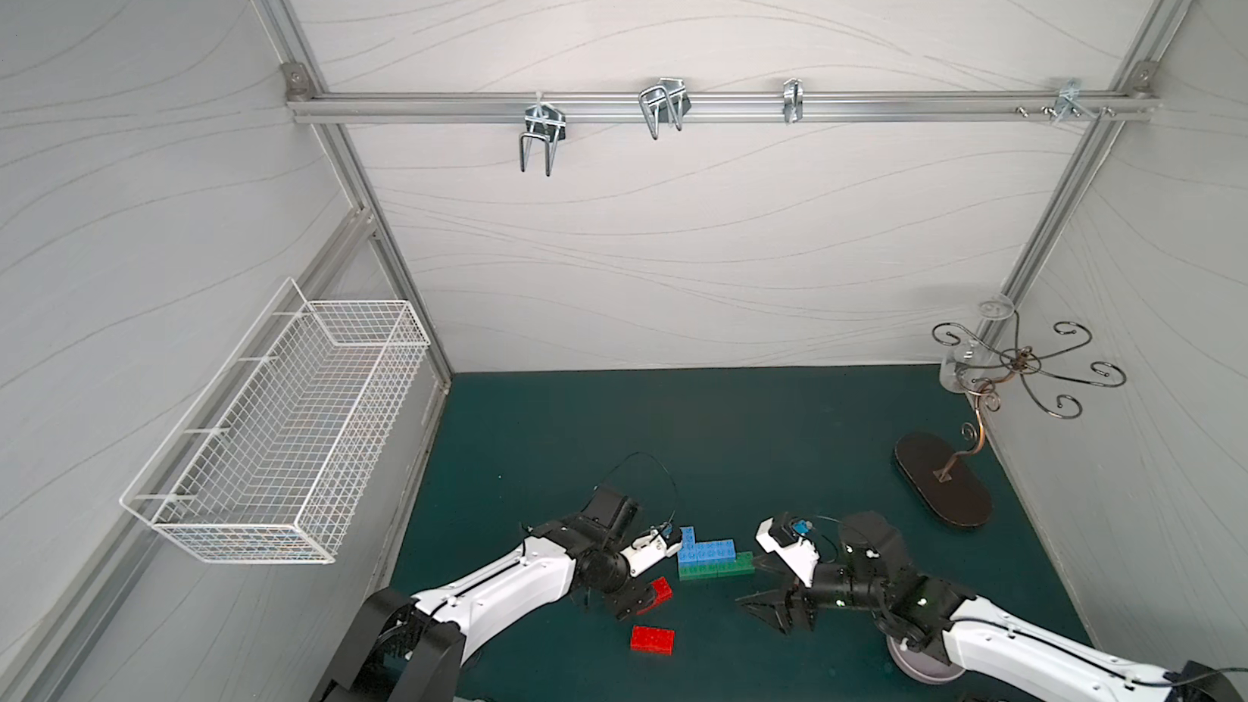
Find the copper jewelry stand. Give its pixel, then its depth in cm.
(958, 484), 103.5 cm
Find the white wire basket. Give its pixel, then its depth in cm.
(275, 461), 69.6 cm
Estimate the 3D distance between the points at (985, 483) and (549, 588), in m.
0.835
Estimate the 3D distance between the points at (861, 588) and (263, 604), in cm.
77.1
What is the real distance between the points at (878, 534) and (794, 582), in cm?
13.0
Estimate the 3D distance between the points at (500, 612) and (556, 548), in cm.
11.0
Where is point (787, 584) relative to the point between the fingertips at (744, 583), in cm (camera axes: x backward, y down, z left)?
7.4, -2.0, -4.7
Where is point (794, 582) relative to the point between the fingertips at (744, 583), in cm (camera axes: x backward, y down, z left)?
7.6, -2.3, -5.6
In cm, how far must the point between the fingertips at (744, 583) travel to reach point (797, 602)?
10.6
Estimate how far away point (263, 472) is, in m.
0.683
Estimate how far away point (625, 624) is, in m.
0.793
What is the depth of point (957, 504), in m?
1.006
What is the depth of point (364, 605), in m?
0.457
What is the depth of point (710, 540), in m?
0.943
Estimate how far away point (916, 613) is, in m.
0.609
